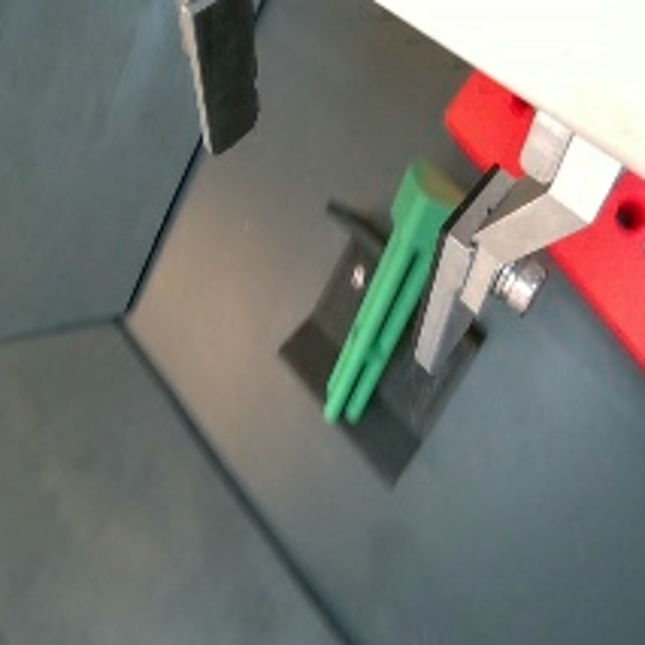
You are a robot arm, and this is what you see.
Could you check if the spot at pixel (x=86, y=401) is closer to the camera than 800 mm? yes
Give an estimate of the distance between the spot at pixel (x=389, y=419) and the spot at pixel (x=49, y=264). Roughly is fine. approx. 350 mm
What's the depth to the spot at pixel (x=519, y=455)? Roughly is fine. approx. 349 mm
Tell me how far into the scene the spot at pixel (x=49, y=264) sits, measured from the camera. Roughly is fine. approx. 457 mm
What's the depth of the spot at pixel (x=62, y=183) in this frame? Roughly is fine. approx. 431 mm
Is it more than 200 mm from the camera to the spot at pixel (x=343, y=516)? yes
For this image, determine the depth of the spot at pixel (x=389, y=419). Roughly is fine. approx. 373 mm
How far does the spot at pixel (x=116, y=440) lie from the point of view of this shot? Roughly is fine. approx. 446 mm
